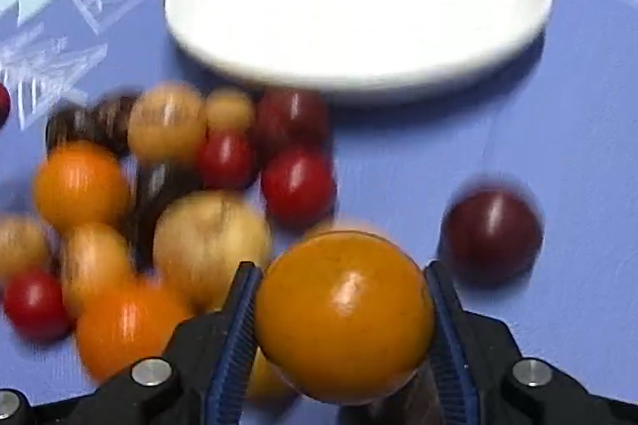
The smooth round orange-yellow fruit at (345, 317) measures 1.4 inches across.
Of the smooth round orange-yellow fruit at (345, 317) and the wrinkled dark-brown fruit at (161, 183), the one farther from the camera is the wrinkled dark-brown fruit.
